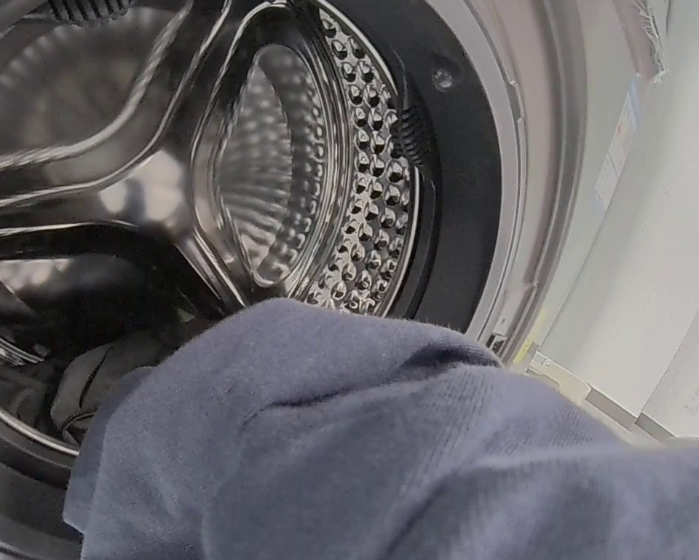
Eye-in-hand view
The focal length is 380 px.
Need depth of point (416, 272) from the camera. (Unit: metres)
about 0.272 meters
Need depth of point (606, 76) from the camera. (Unit: metres)
about 0.219 meters
Need depth of point (136, 45) from the camera. (Unit: metres)
about 0.289 meters
Need depth of point (74, 156) from the camera. (Unit: metres)
about 0.280 meters
Need depth of point (180, 36) from the camera. (Unit: metres)
about 0.309 meters
Need depth of point (585, 203) from the camera. (Unit: metres)
about 0.271 meters
From where this photo was taken, how far away is point (427, 264)? (Unit: metres)
about 0.263 meters
how far is point (136, 45) from point (416, 272) in real life
(Unit: metres)
about 0.322 meters
